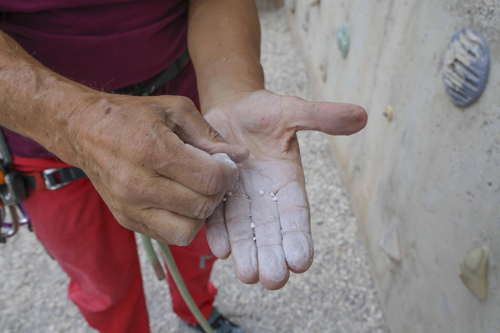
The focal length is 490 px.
> I'd like the distance from the camera to the white climbing hold seen at column 392, row 242. Answer in a sentence.
The white climbing hold seen at column 392, row 242 has a depth from the camera of 103.8 cm.
> The climbing hold seen at column 465, row 66 length? Answer in a sentence.
Along its longest axis, the climbing hold seen at column 465, row 66 measures 11.6 cm.
> Give me the width of the white climbing hold seen at column 392, row 242, please. Answer in a sentence.
To fit around the white climbing hold seen at column 392, row 242, the fingers should spread 4.4 cm.
> Camera-to-green climbing hold seen at column 343, row 38 range? Answer in a sentence.
The green climbing hold seen at column 343, row 38 appears at a camera distance of 141.7 cm.
> Longest side of the white climbing hold seen at column 392, row 242 — how long? Answer in a sentence.
Along its longest axis, the white climbing hold seen at column 392, row 242 measures 7.8 cm.
> What is the real-world size of the green climbing hold seen at column 343, row 38 at its longest? Answer in a sentence.
Taking its longest dimension, the green climbing hold seen at column 343, row 38 measures about 10.3 cm.
